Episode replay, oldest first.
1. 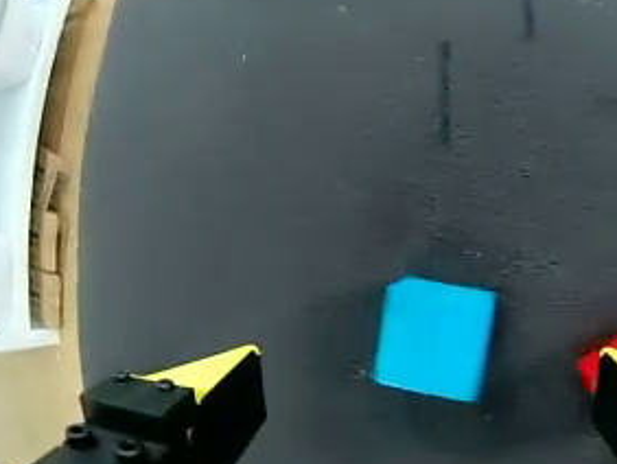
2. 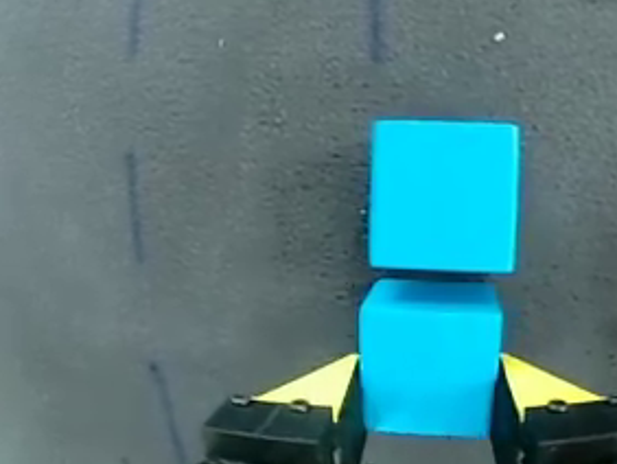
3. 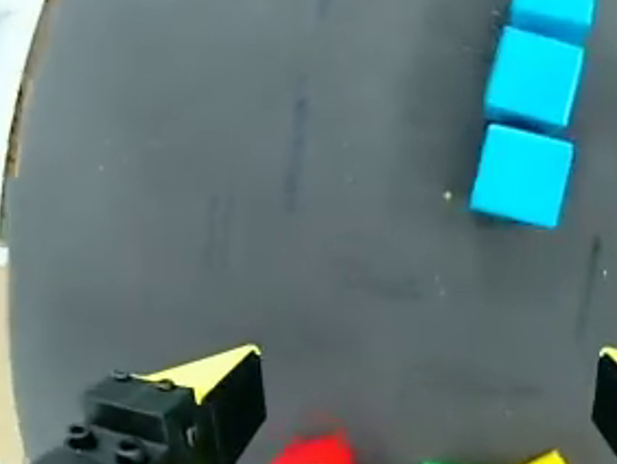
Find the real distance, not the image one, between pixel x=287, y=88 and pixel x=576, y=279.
14.8 centimetres
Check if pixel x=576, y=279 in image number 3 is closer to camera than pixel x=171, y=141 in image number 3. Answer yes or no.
yes
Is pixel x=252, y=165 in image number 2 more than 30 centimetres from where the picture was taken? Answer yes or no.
no
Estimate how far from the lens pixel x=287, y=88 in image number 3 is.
19.9 centimetres
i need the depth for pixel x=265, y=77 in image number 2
12.7 centimetres
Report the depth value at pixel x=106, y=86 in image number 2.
14.6 centimetres
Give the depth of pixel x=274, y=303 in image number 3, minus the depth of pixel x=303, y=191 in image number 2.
7.9 centimetres
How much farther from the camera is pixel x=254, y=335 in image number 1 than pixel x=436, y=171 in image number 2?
9.4 centimetres
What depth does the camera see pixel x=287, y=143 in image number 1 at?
17.8 centimetres
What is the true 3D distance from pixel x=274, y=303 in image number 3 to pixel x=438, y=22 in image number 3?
14.1 centimetres
